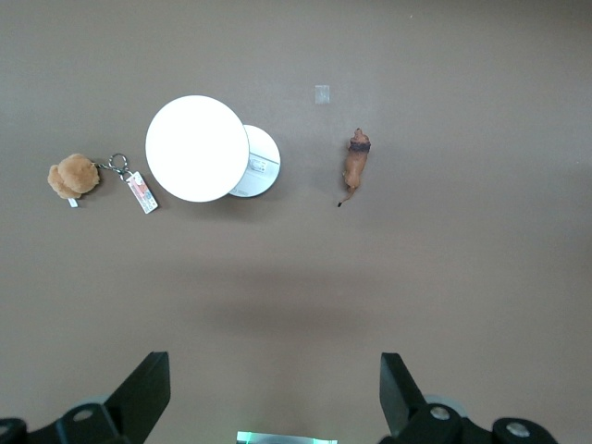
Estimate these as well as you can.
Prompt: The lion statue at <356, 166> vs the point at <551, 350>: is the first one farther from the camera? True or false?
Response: false

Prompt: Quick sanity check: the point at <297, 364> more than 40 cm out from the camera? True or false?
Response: true

